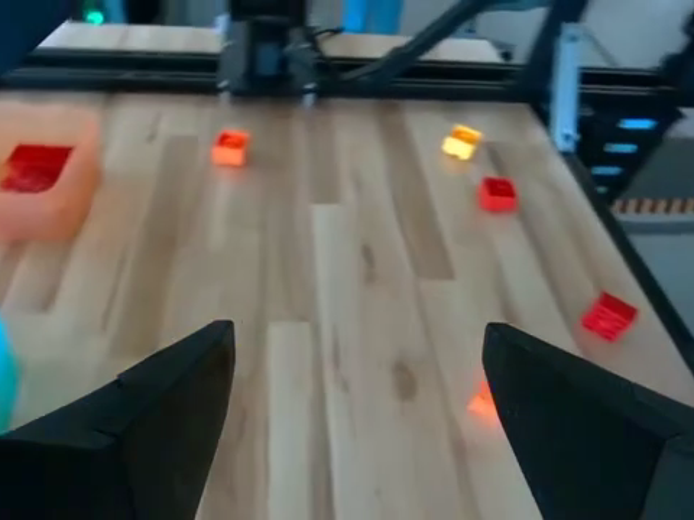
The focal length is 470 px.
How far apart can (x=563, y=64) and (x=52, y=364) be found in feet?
2.109

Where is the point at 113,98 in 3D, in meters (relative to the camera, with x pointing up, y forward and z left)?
(0.204, 0.576, 0.295)

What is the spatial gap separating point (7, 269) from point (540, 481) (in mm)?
459

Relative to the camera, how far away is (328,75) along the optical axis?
0.614 meters

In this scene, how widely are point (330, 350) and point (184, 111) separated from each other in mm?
372

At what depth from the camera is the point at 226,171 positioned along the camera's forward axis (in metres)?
0.512

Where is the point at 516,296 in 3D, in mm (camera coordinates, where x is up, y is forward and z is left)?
(-34, 443, -158)

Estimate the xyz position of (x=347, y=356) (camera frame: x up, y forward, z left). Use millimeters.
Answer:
(-79, 384, 0)

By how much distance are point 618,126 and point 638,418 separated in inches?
30.11

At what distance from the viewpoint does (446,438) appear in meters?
0.350

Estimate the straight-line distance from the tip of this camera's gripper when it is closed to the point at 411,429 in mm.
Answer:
267

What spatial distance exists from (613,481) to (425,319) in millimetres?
349

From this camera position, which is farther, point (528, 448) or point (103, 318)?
point (103, 318)

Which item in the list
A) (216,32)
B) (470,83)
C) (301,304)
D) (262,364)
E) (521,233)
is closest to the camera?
(262,364)

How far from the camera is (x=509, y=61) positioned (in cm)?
70.7

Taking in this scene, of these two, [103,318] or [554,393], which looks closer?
[554,393]

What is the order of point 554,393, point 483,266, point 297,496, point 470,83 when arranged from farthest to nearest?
point 470,83 → point 483,266 → point 297,496 → point 554,393

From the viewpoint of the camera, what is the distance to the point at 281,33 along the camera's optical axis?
22.25 inches

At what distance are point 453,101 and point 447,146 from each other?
12.0 cm

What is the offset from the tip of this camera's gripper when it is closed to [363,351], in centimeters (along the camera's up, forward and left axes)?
(-5.6, 27.8, -0.8)

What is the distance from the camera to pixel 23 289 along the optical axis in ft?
1.267

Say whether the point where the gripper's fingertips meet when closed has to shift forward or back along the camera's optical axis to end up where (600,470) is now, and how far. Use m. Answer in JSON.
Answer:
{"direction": "back", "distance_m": 0.039}

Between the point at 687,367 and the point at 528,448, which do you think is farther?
the point at 687,367

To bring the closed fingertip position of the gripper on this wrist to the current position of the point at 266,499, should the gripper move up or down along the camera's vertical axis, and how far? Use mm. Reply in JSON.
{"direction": "down", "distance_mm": 140}

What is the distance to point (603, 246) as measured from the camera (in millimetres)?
498

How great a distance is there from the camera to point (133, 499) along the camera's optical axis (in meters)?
0.059

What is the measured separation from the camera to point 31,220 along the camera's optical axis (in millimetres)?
396
